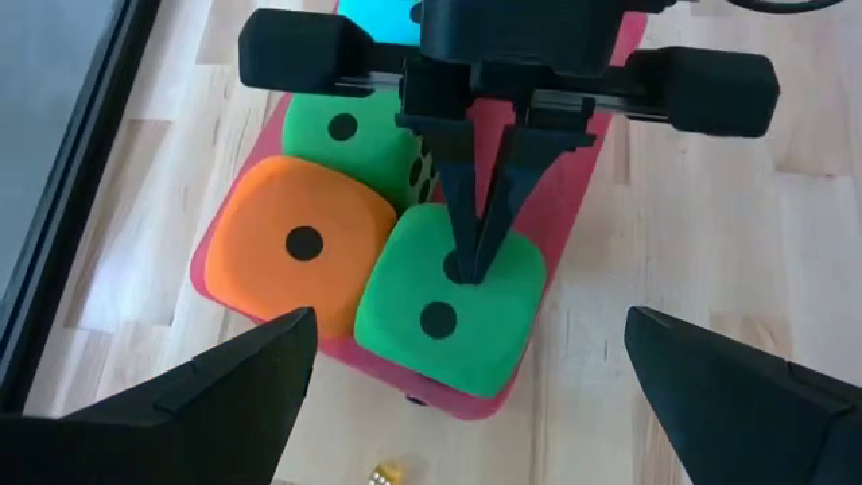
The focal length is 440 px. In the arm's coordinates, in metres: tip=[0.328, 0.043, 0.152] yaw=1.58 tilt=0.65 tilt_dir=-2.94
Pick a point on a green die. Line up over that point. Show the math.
Green die: at (445, 328)
Where the gripper would land: (486, 344)
Gap right in the image ≈ -0.018 m
Gap up in the image ≈ 0.007 m
Image right, in the arm's axes = (cos(yaw), sin(yaw)) = (cos(1.58), sin(1.58)) = (-0.009, 1.000)
Image up, in the arm's axes = (-sin(yaw), cos(yaw)) = (-1.000, -0.009)
Move = gap right * image right + gap up * image up = -0.018 * (-0.009, 1.000) + 0.007 * (-1.000, -0.009) = (-0.007, -0.018) m
Target = tip + move = (0.328, 0.043) + (-0.007, -0.018) = (0.321, 0.025) m
Length of the move = sqrt((-0.007)^2 + (-0.018)^2) = 0.019 m
Already lined up (within 0.02 m)? 0.019 < 0.02, so yes
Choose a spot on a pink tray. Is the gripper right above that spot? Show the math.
Pink tray: at (546, 217)
Where the gripper would land: (486, 344)
Gap right in the image ≈ 0.033 m
Gap up in the image ≈ 0.067 m
Image right, in the arm's axes = (cos(yaw), sin(yaw)) = (cos(1.58), sin(1.58)) = (-0.009, 1.000)
Image up, in the arm's axes = (-sin(yaw), cos(yaw)) = (-1.000, -0.009)
Move = gap right * image right + gap up * image up = 0.033 * (-0.009, 1.000) + 0.067 * (-1.000, -0.009) = (-0.067, 0.032) m
Target = tip + move = (0.328, 0.043) + (-0.067, 0.032) = (0.261, 0.075) m
Length of the move = sqrt((-0.067)^2 + 0.032^2) = 0.074 m
Lined up (within 0.02 m)? 0.074 >= 0.02, so no
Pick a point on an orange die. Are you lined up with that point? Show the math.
Orange die: at (306, 222)
Where the gripper would land: (486, 344)
Gap right in the image ≈ -0.084 m
Gap up in the image ≈ 0.058 m
Image right, in the arm's axes = (cos(yaw), sin(yaw)) = (cos(1.58), sin(1.58)) = (-0.009, 1.000)
Image up, in the arm's axes = (-sin(yaw), cos(yaw)) = (-1.000, -0.009)
Move = gap right * image right + gap up * image up = -0.084 * (-0.009, 1.000) + 0.058 * (-1.000, -0.009) = (-0.057, -0.085) m
Target = tip + move = (0.328, 0.043) + (-0.057, -0.085) = (0.271, -0.042) m
Length of the move = sqrt((-0.057)^2 + (-0.085)^2) = 0.102 m
Lined up (within 0.02 m)? 0.102 >= 0.02, so no
